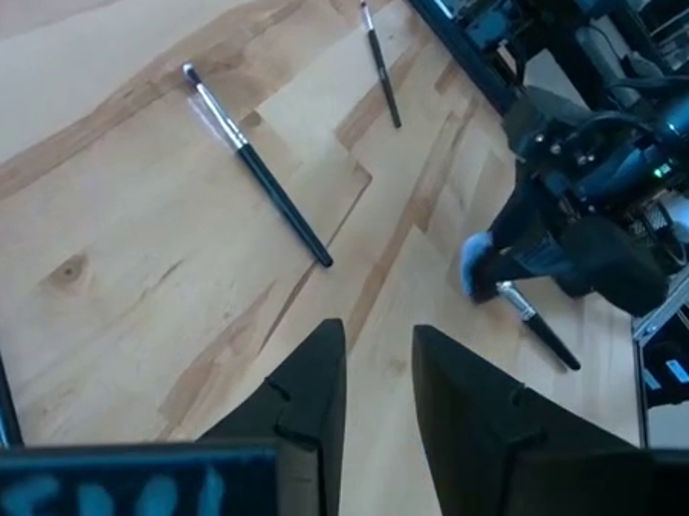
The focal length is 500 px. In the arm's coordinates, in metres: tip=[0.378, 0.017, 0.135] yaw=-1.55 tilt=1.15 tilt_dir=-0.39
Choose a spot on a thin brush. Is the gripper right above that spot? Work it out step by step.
Thin brush: pixel (260, 170)
Going straight down, the gripper lands at: (149, 458)
Error right in the image ≈ 0.021 m
Error up in the image ≈ 0.155 m
Image right, in the arm's axes = (cos(yaw), sin(yaw)) = (cos(-1.55), sin(-1.55)) = (0.021, -1.000)
Image up, in the arm's axes = (-sin(yaw), cos(yaw)) = (1.000, 0.021)
Move = error right * image right + error up * image up = 0.021 * (0.021, -1.000) + 0.155 * (1.000, 0.021) = (0.155, -0.018) m
Goal = tip + move = (0.378, 0.017) + (0.155, -0.018) = (0.533, -0.001) m
Length of the move = sqrt(0.155^2 + (-0.018)^2) = 0.156 m
Lined up (within 0.02 m)? 0.156 >= 0.02, so no
